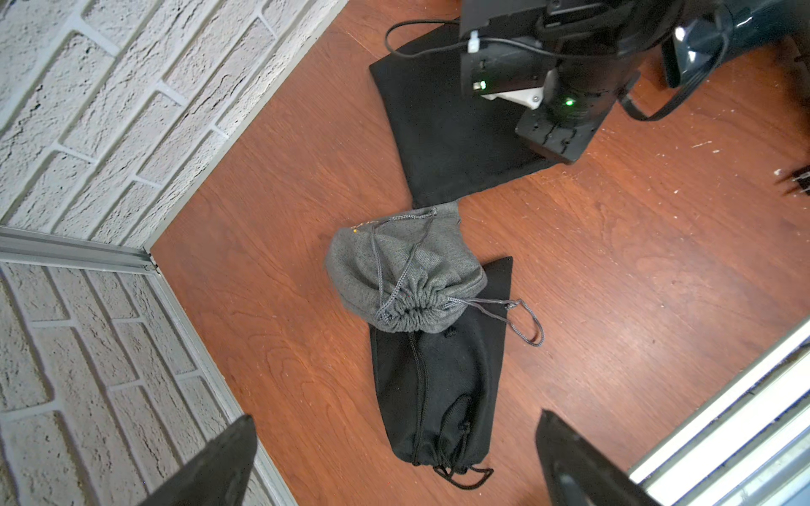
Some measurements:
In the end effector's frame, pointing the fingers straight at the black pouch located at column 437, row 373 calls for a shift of 41 millimeters right and 147 millimeters down.
